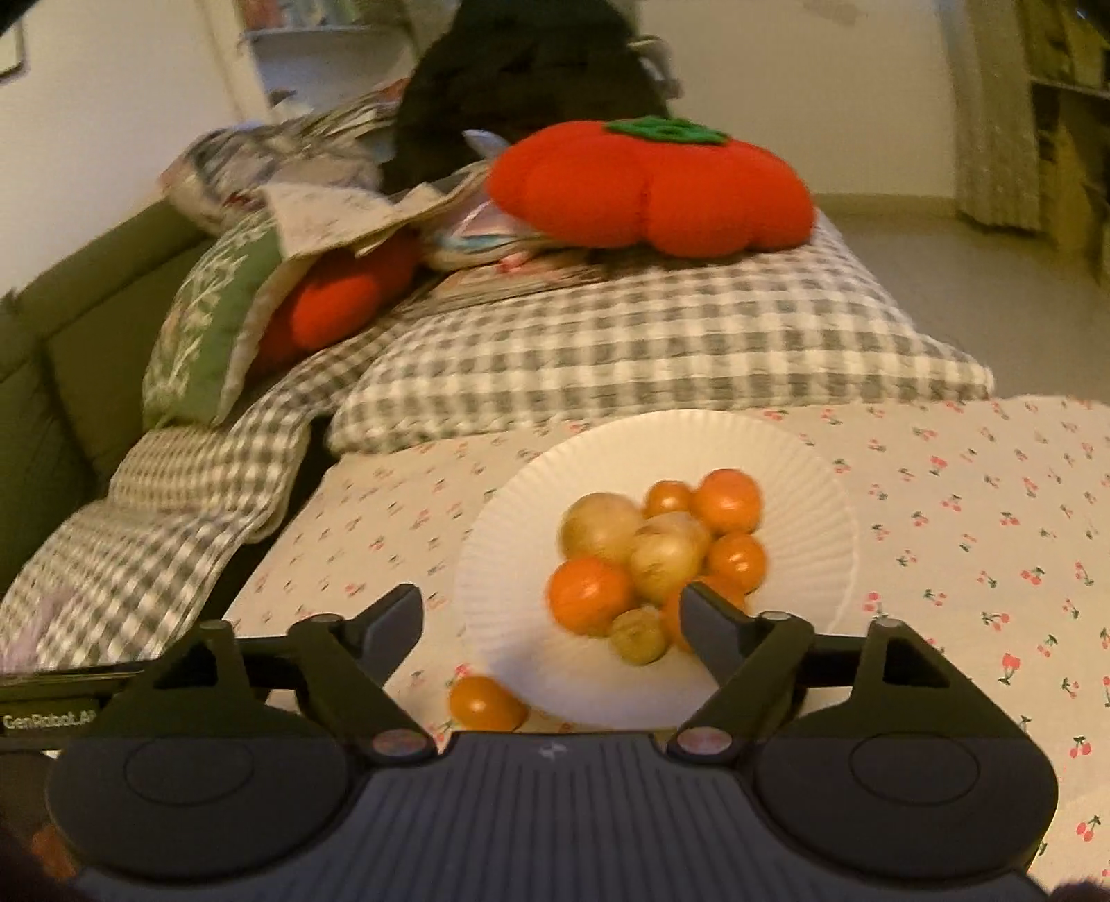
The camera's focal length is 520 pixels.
Measured across, the orange fruit seen at x=587, y=590 comes to 1.5 inches.
Measured from the camera, the ribbed plate seen at x=572, y=678 is 8.6 inches away.
